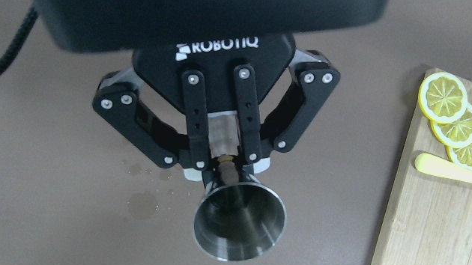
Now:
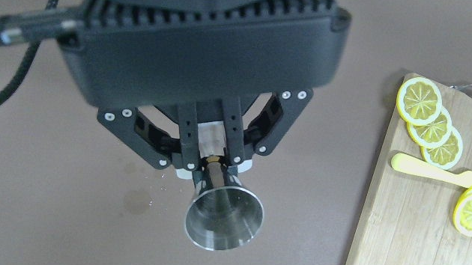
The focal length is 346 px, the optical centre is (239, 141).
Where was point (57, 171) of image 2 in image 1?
[58, 174]
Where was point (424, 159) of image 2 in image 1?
[450, 160]
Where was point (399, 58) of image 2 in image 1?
[419, 53]
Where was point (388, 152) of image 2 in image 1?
[411, 152]
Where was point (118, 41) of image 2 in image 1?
out of view
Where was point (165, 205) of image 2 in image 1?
[172, 210]
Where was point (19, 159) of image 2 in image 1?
[19, 160]
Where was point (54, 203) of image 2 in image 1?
[55, 207]
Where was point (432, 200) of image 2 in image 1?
[461, 205]
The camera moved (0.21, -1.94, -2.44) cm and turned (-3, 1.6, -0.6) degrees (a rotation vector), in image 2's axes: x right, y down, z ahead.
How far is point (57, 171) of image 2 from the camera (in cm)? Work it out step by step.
Match in image 1: (58, 174)
Lens distortion: small
With the camera's turn undone = (58, 174) rotated by (3, -1.6, 0.6) degrees = (46, 154)
Parallax in y = 154 − 171 = -17 px
Pixels from centre = 154 − 141 = 13 px
Depth = (focal length × move down − pixels from centre × move ahead) / parallax = (346 × (-1.94) − 13 × (-2.44)) / (-17) = (-671.24 − (-31.72)) / (-17) = -639.52 / (-17) = 37.6 cm
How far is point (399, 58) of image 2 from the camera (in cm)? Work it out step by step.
Match in image 1: (419, 53)
Lens distortion: small
With the camera's turn undone = (419, 53) rotated by (3, -1.6, 0.6) degrees = (410, 37)
Parallax in y = 37 − 58 = -21 px
Pixels from centre = 37 − 141 = -104 px
Depth = (focal length × move down − pixels from centre × move ahead) / parallax = (346 × (-1.94) − (-104) × (-2.44)) / (-21) = (-671.24 − 253.76) / (-21) = -925 / (-21) = 44.0 cm
